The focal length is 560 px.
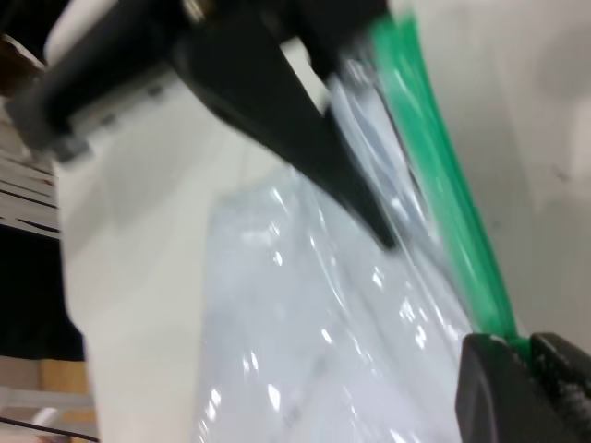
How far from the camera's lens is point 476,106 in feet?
0.76

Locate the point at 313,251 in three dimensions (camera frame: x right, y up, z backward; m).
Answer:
(0.011, -0.012, -0.267)

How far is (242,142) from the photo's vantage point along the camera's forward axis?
1.096 feet

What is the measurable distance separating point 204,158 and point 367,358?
0.598ft

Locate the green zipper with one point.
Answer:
[443,185]

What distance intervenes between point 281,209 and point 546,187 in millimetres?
129

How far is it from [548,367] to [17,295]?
928 millimetres

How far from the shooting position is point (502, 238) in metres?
0.21

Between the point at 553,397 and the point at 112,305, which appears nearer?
the point at 553,397

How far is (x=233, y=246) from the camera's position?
314mm

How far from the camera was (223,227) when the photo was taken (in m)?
0.33

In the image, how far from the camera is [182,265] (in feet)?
1.14

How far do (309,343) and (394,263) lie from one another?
56 mm

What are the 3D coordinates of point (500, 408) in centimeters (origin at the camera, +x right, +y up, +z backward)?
(3.3, -2.9, -9.0)

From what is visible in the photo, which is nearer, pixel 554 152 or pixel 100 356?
pixel 554 152

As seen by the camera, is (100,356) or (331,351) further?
(100,356)

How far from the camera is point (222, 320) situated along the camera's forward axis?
0.30 metres

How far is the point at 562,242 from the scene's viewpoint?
0.641 feet
